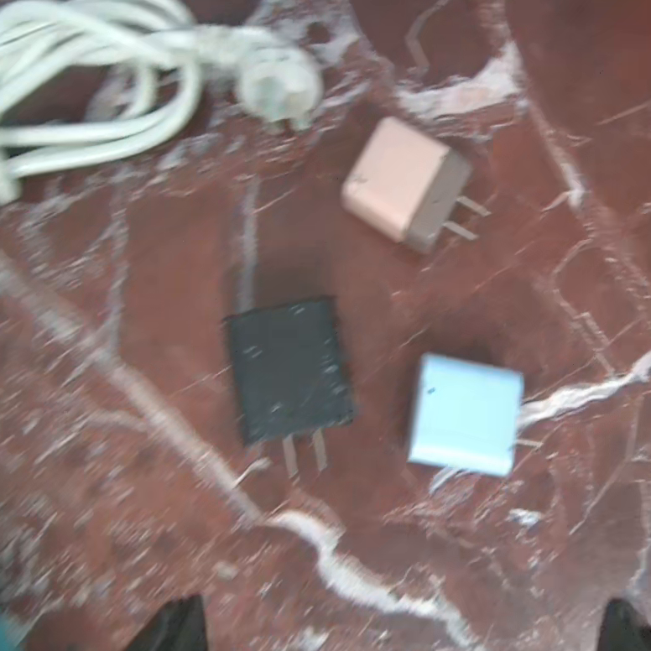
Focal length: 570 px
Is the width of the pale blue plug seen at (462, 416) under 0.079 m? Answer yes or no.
yes
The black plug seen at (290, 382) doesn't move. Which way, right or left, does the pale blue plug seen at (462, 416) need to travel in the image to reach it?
left
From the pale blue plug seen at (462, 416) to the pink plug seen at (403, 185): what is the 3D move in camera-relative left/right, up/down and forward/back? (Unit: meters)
left: 0.024 m; up: 0.092 m; forward: 0.013 m
